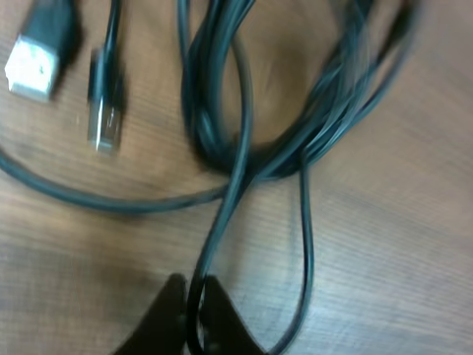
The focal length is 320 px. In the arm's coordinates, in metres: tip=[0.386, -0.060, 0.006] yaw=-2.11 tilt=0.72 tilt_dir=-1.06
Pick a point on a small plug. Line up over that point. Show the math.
Small plug: pixel (50, 35)
Where the gripper would land: (171, 281)
Gap right in the image ≈ -0.044 m
Gap up in the image ≈ 0.078 m
Image right, in the arm's axes = (cos(yaw), sin(yaw)) = (cos(-2.11), sin(-2.11)) = (-0.513, -0.858)
Image up, in the arm's axes = (-sin(yaw), cos(yaw)) = (0.858, -0.513)
Move = gap right × image right + gap up × image up = -0.044 × (-0.513, -0.858) + 0.078 × (0.858, -0.513) = (0.089, -0.002) m
Target = tip + move = (0.386, -0.060) + (0.089, -0.002) = (0.475, -0.062) m
Length of the move = √(0.089² + (-0.002)²) = 0.089 m
Lined up to begin with (within 0.02 m)? 0.089 ≥ 0.02, so no
